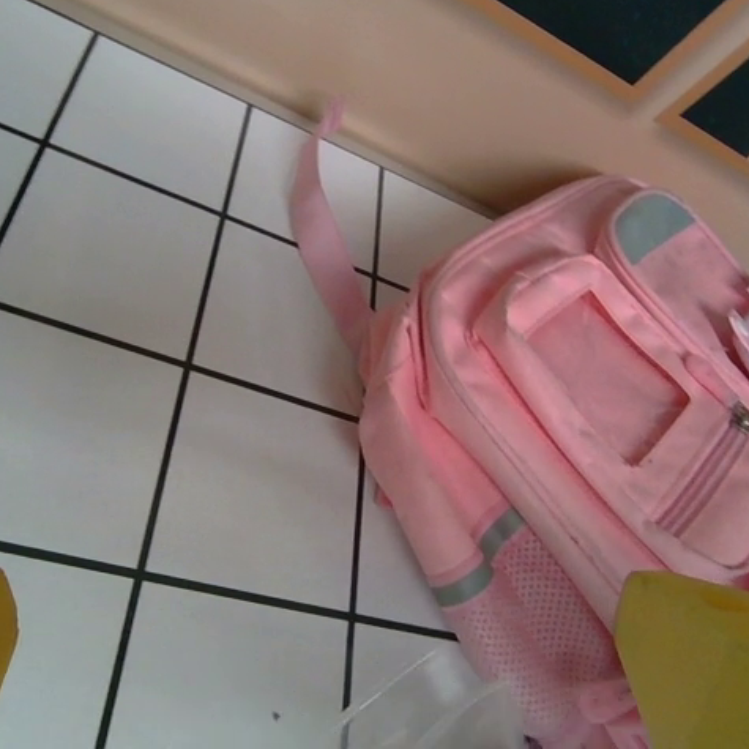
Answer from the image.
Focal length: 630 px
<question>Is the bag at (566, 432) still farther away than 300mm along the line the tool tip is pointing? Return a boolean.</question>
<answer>False</answer>
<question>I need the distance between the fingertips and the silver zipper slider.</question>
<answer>299mm.</answer>
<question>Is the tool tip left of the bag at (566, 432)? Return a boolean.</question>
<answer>True</answer>
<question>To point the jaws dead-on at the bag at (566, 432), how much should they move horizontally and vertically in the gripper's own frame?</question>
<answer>107mm right; 66mm down.</answer>
